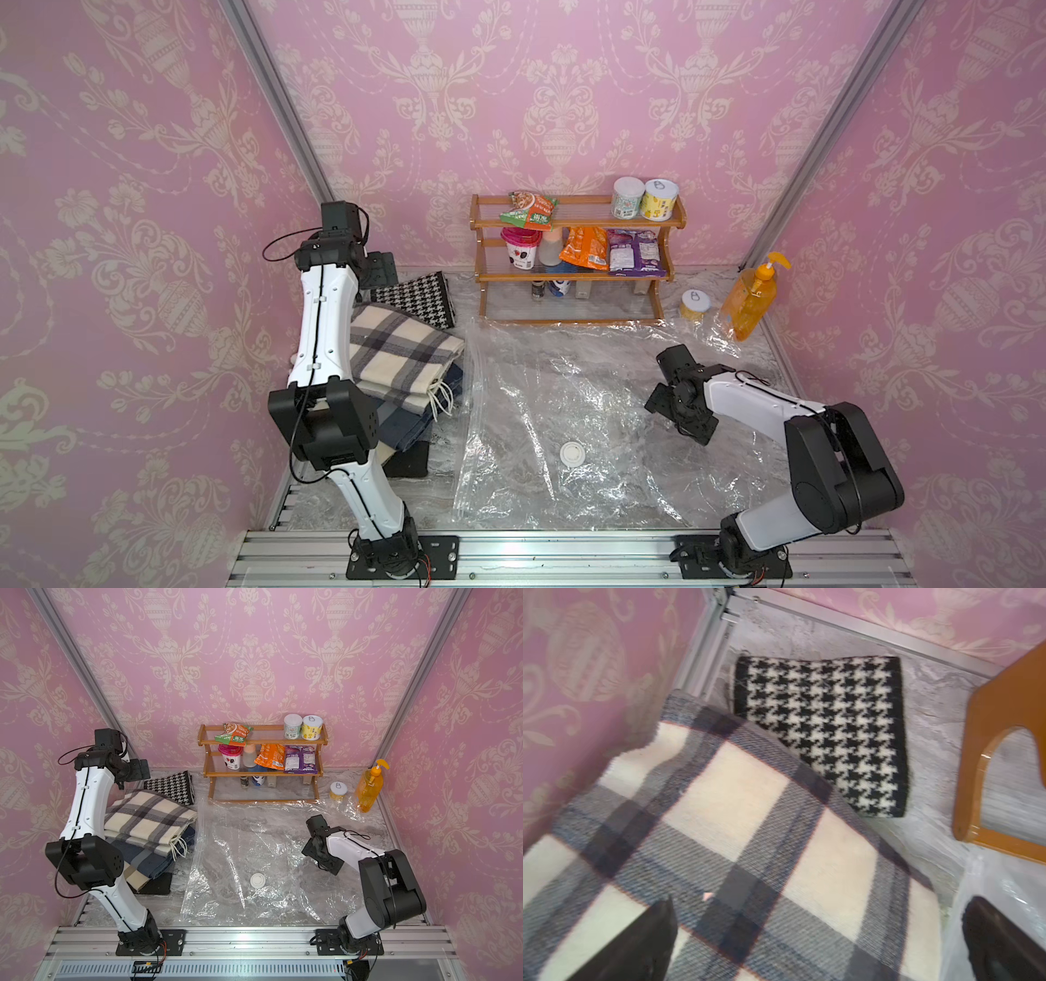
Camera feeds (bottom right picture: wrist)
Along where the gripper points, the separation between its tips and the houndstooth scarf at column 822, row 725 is 10 in.
